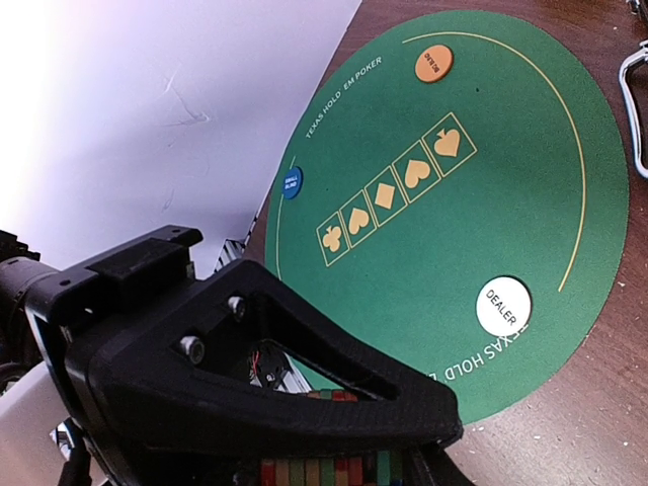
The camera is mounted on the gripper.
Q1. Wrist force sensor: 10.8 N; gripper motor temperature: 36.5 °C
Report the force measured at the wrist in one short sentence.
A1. The wrist force sensor reads 10.8 N.

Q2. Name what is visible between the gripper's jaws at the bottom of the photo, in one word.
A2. Chips

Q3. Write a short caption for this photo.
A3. Robot gripper over a green poker mat

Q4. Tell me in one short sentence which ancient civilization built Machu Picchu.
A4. The Inca civilization built Machu Picchu.

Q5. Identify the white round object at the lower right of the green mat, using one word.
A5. Button

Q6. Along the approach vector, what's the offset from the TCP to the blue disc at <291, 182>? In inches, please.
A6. 17 inches

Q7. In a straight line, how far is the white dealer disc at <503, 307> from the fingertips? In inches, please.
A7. 8 inches

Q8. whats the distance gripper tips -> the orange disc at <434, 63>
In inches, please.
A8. 14 inches

